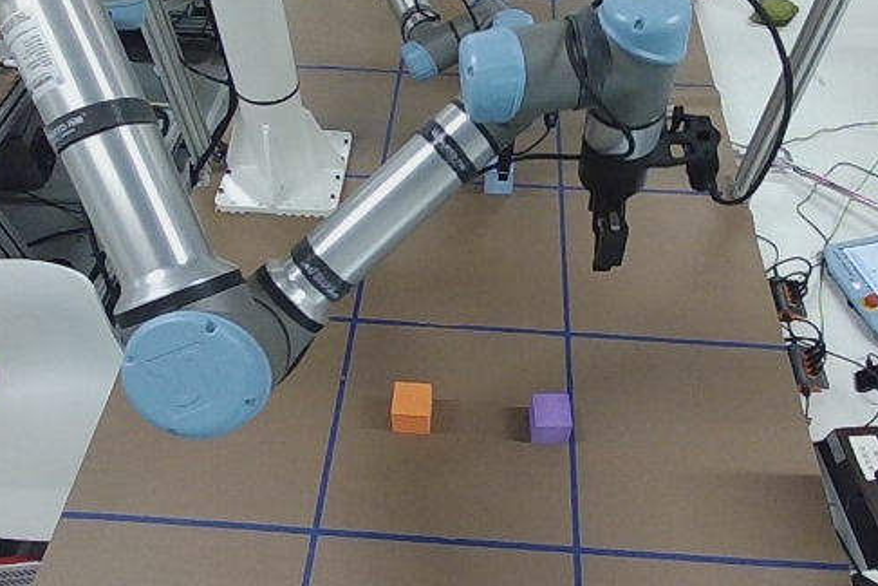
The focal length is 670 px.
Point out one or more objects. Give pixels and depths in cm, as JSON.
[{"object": "orange circuit board", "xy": [808, 360], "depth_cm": 127.6}]
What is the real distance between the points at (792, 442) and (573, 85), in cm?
80.9
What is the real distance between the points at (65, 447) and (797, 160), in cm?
187.1
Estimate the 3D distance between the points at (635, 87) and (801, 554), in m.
0.77
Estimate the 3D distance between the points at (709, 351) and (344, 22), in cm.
133.1
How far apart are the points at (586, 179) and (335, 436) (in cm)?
61.8
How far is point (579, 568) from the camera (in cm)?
98.5
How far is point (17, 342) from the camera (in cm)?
155.9
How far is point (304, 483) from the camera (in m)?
1.06
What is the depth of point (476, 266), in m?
1.32
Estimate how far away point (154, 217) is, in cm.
57.1
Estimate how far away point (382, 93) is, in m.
1.65
